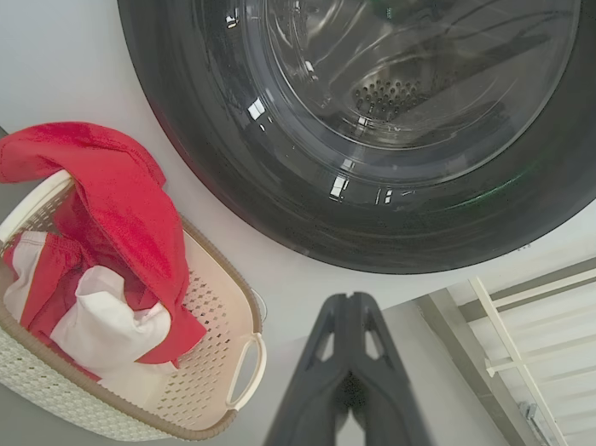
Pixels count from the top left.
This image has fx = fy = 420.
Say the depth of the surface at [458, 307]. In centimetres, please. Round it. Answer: 181
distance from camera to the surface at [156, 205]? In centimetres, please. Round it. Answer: 46
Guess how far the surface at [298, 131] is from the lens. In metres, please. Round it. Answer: 0.48
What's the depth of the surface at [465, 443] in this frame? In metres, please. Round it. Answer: 1.41
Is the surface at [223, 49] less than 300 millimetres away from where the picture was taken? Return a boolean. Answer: False
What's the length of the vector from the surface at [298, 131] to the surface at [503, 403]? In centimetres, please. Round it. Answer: 189
